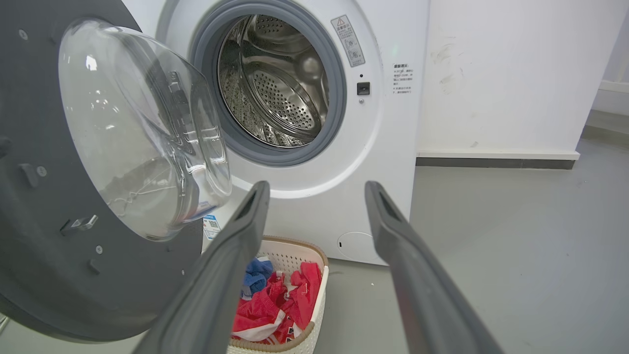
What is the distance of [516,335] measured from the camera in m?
0.48

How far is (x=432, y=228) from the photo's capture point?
766 mm

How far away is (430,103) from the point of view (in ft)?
3.10

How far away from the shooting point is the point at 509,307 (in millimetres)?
530

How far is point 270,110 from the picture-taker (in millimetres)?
911

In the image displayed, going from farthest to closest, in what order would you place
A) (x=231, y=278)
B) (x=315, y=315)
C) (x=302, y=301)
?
(x=302, y=301) > (x=315, y=315) > (x=231, y=278)

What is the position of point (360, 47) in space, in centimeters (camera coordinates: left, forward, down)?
(-7.9, 40.0, -21.0)

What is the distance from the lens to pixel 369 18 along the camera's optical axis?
0.36 metres

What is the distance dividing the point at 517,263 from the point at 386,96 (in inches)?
23.26

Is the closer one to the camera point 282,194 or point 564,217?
point 282,194

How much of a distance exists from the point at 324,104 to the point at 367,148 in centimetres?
42.2

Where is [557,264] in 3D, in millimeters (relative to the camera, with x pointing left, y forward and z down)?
(-633, 595, 234)

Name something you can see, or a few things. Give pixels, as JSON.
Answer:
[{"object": "door", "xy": [44, 246]}]

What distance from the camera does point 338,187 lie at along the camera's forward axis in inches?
21.09

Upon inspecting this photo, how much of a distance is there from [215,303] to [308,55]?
84.0cm

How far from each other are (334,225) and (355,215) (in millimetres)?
64

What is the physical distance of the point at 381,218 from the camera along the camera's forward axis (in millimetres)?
85

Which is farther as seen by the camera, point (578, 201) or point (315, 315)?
point (578, 201)
